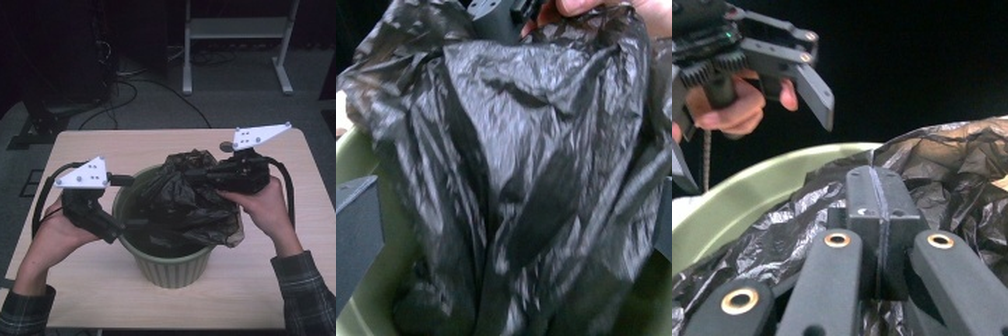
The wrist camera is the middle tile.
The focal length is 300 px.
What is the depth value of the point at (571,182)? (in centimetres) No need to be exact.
16 centimetres
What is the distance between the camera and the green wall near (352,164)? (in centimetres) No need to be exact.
19 centimetres
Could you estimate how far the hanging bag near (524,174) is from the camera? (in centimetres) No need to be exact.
16 centimetres
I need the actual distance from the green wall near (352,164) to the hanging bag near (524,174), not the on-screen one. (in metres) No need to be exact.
0.11 metres
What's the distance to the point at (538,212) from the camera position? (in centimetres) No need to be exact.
16 centimetres
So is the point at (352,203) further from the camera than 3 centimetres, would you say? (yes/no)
yes
